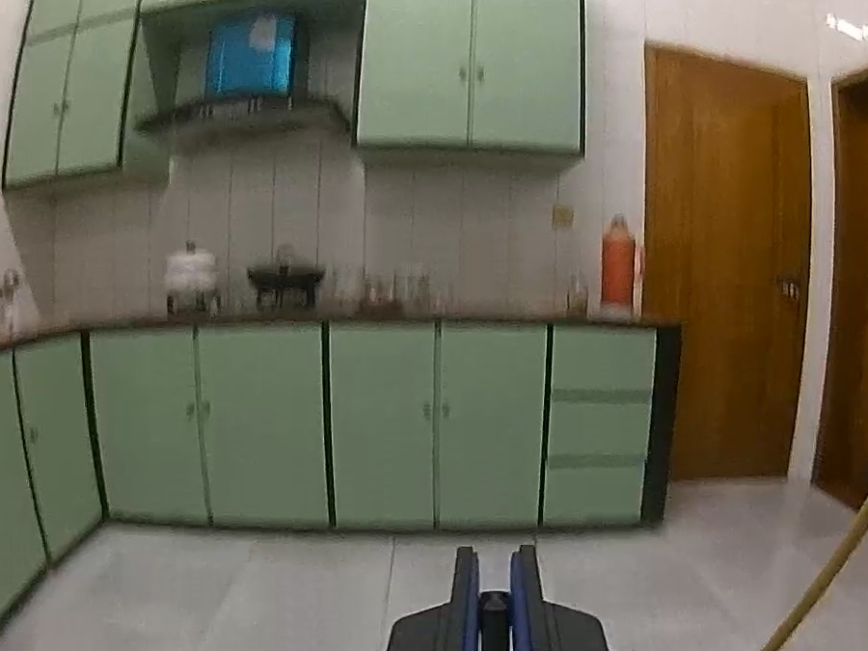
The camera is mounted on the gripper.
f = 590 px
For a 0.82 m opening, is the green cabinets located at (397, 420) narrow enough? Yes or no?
Yes.

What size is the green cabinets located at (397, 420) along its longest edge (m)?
Around 0.71 m.

